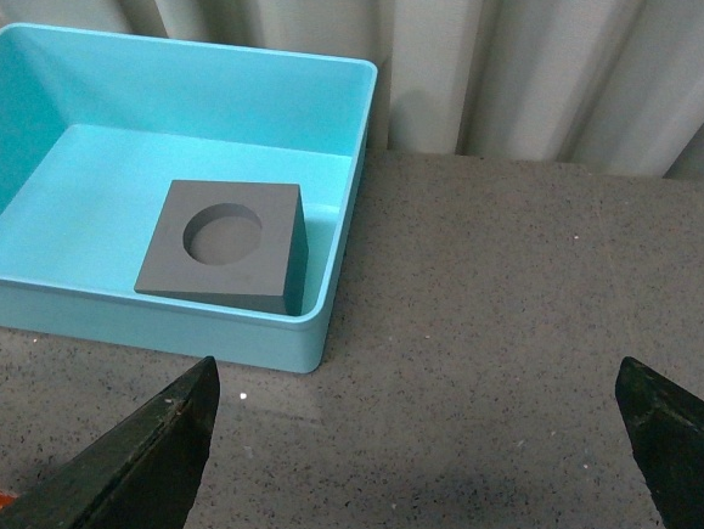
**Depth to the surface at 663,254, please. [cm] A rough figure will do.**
approx. 40cm

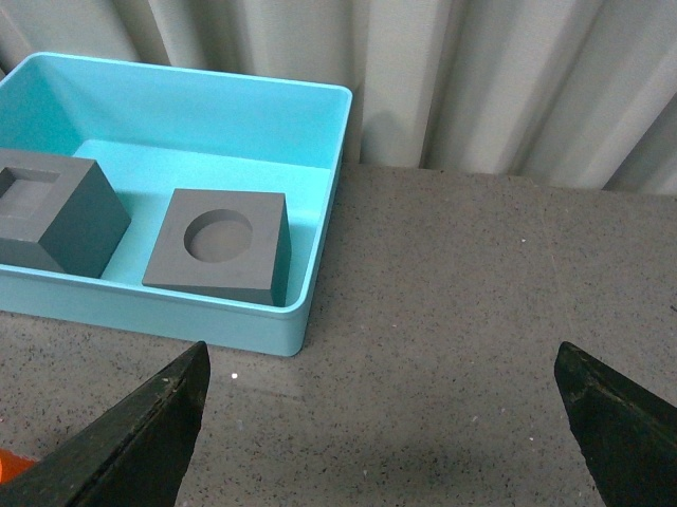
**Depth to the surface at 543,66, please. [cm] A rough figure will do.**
approx. 37cm

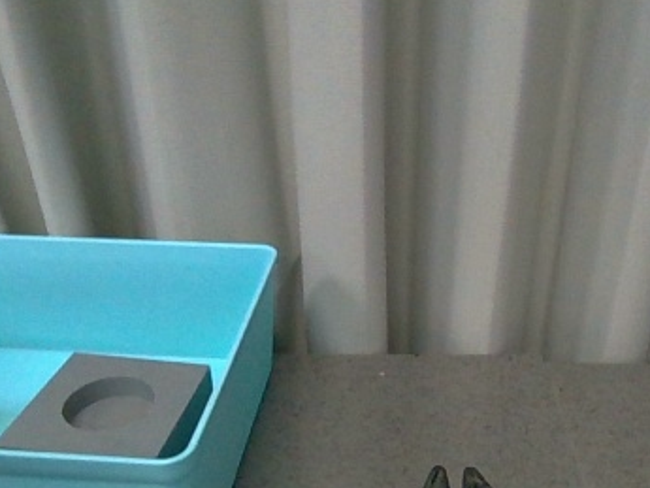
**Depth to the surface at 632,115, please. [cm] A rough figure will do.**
approx. 53cm

